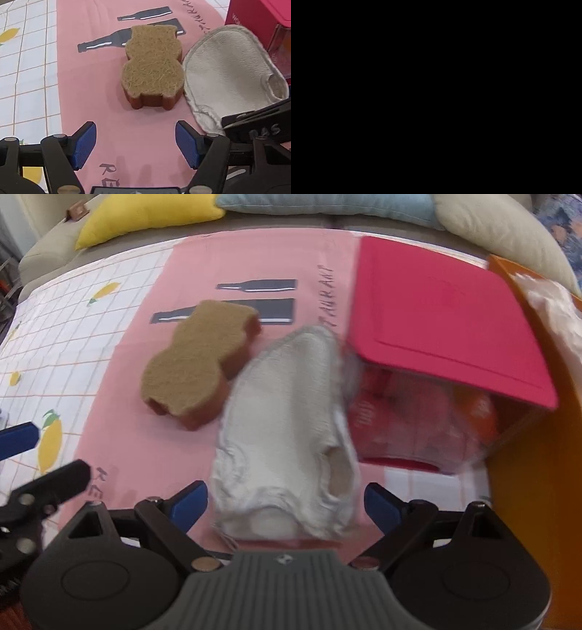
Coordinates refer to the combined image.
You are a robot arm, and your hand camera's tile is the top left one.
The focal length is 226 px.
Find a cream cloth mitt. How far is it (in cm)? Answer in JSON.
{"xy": [228, 70], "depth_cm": 26.0}
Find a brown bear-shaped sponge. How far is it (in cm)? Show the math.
Pixel: (153, 67)
Opposite edges: (123, 66), (181, 67)
Size in pixels = √((181 − 123)² + (67 − 66)²) = 58 px
Real size ≈ 7.1 cm
Depth = focal length × real size / size in pixels = 226 × 7.1 / 58 = 27.7 cm
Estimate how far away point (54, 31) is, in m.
0.383
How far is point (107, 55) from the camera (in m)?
0.335
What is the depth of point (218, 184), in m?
0.062
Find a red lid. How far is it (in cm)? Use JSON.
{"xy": [282, 4], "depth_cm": 21.0}
